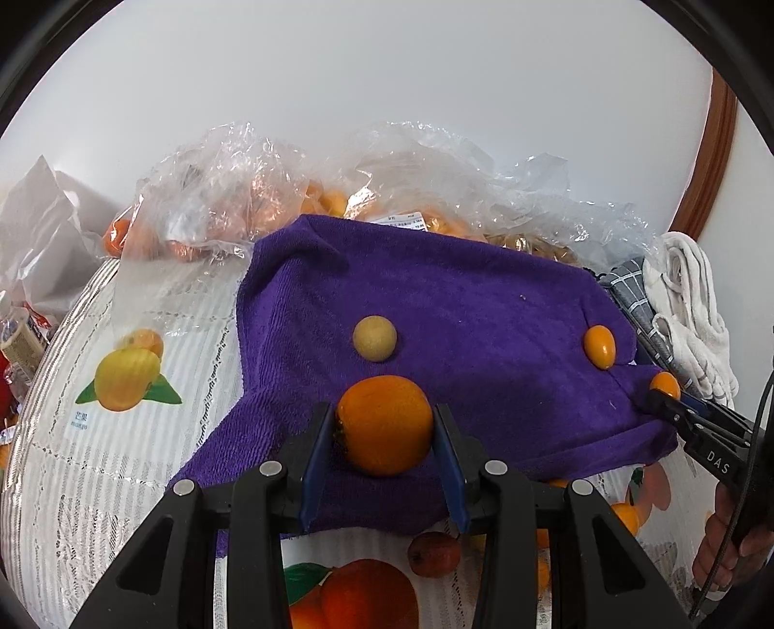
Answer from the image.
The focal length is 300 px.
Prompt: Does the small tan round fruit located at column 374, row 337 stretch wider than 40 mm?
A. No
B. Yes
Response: A

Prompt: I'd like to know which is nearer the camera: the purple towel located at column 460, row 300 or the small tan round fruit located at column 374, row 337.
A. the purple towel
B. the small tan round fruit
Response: B

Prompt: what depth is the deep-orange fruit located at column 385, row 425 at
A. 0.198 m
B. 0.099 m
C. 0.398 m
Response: B

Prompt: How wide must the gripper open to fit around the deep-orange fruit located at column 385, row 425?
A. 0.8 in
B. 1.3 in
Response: B

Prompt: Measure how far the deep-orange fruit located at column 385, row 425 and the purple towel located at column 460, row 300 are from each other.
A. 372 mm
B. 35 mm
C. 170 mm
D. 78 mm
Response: C

